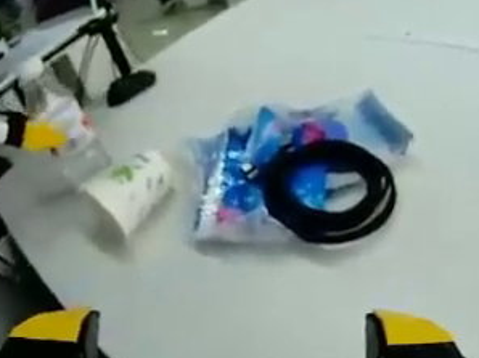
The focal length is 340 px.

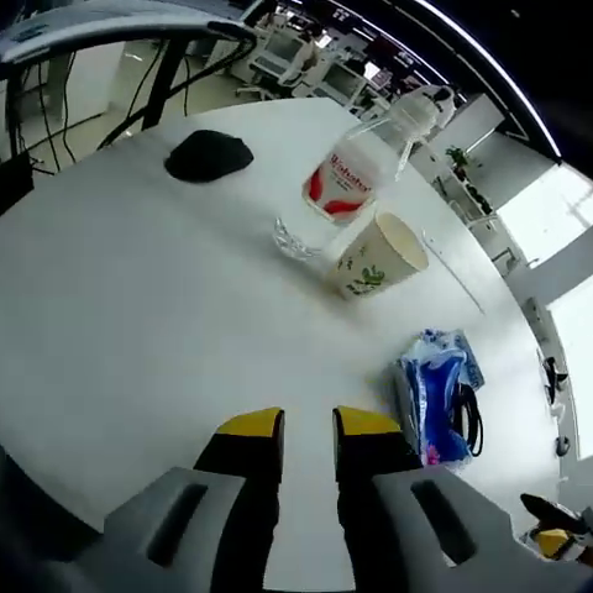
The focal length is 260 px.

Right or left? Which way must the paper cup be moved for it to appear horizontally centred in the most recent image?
Left
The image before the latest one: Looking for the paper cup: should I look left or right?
Left
